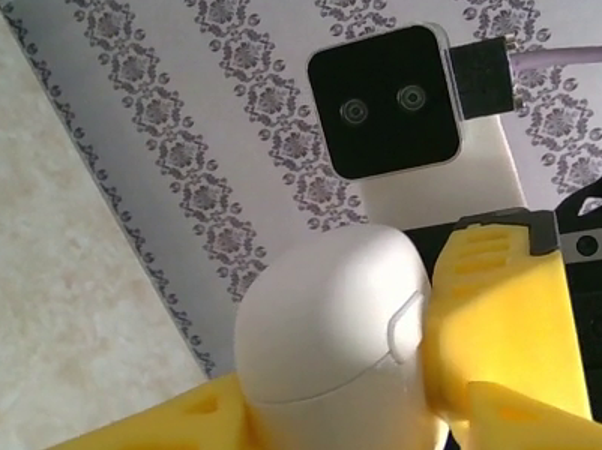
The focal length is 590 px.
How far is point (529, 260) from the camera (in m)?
0.12
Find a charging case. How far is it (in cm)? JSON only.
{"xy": [331, 350], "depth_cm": 8.0}
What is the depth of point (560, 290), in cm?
10.9
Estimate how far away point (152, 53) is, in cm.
70.9
